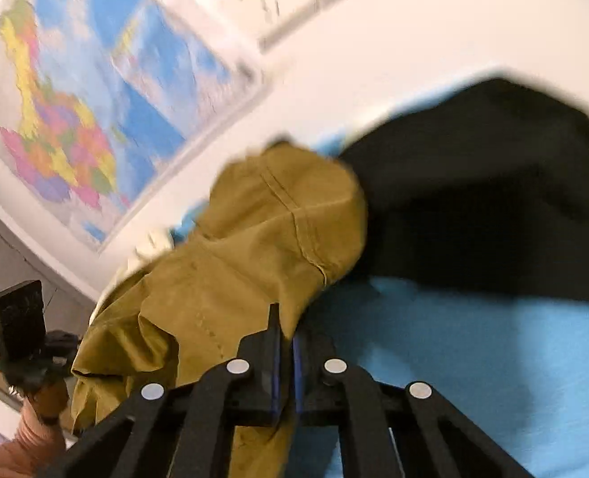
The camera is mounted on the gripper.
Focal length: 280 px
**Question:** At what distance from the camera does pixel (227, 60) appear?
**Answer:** 264 mm

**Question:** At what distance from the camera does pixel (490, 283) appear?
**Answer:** 117 mm

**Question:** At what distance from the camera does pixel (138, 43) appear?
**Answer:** 246 mm

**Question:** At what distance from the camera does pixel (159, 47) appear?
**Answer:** 253 mm

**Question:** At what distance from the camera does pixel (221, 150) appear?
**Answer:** 375 mm

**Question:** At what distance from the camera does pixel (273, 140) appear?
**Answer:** 345 mm

